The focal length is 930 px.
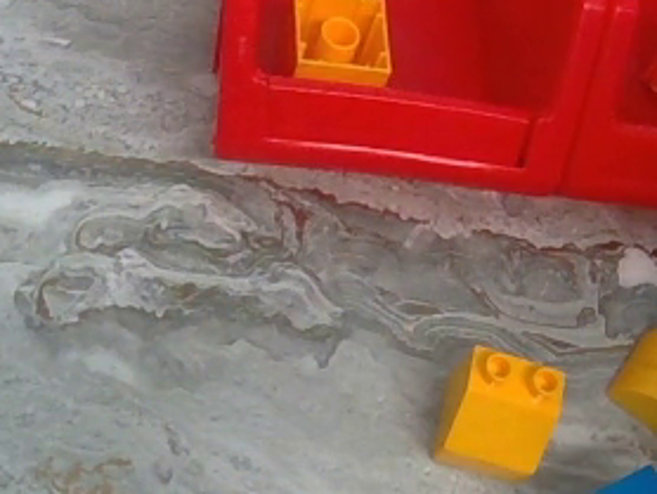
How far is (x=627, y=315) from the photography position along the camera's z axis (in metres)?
0.344

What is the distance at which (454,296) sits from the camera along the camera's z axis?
0.333 meters

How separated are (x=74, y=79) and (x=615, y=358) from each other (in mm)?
219

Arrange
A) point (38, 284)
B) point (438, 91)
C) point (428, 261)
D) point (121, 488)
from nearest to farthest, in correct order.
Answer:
point (121, 488) < point (38, 284) < point (428, 261) < point (438, 91)

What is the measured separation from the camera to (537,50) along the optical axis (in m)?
0.335

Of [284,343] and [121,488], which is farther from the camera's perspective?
[284,343]

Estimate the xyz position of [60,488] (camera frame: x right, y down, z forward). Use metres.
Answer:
(-0.080, 0.072, 0.274)

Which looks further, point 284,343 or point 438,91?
point 438,91

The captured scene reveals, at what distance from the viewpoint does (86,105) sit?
339 mm

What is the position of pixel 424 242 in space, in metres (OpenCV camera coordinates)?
(0.035, -0.001, 0.341)

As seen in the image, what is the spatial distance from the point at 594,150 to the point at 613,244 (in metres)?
0.052

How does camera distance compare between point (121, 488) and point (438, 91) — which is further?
point (438, 91)

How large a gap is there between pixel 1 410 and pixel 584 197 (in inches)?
8.25

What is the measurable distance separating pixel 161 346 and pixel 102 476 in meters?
0.046

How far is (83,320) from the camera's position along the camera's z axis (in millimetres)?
301

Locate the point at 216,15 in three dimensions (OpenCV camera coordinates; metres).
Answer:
(-0.042, -0.087, 0.371)

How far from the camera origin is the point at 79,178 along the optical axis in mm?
325

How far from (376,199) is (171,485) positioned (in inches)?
5.08

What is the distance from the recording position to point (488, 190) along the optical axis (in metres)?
0.330

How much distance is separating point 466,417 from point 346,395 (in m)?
0.042

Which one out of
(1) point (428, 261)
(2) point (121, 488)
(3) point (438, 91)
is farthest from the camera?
(3) point (438, 91)

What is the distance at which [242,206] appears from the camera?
1.091 ft

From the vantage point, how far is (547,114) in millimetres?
316
